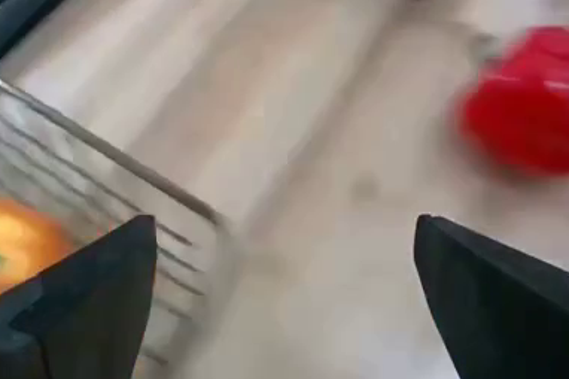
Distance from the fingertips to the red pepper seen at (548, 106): 204 mm.
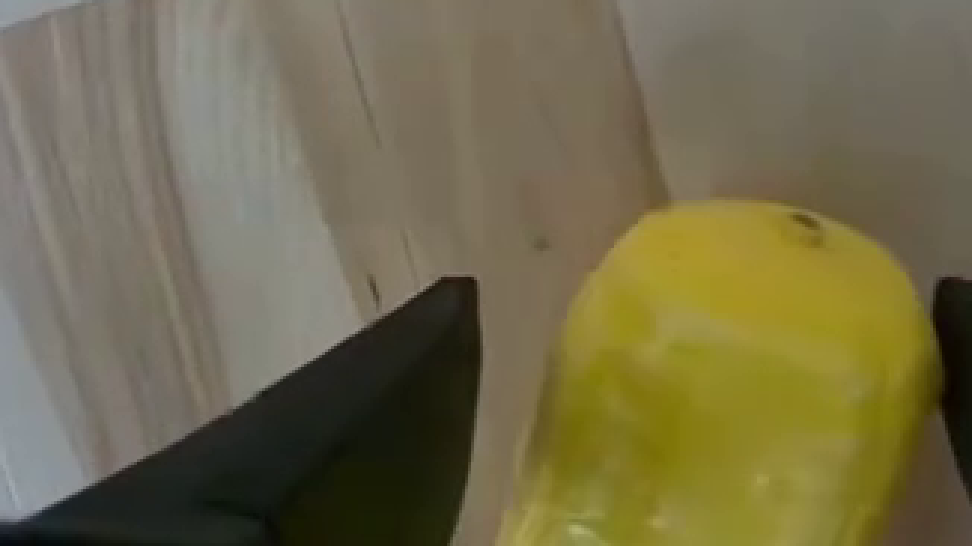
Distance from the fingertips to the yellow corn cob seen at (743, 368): 19 mm.
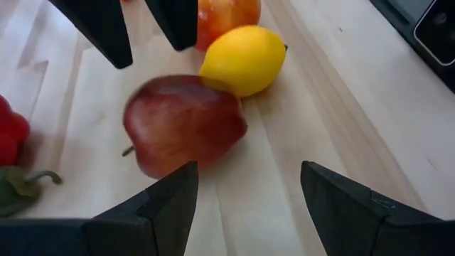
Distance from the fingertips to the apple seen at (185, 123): 46 mm.
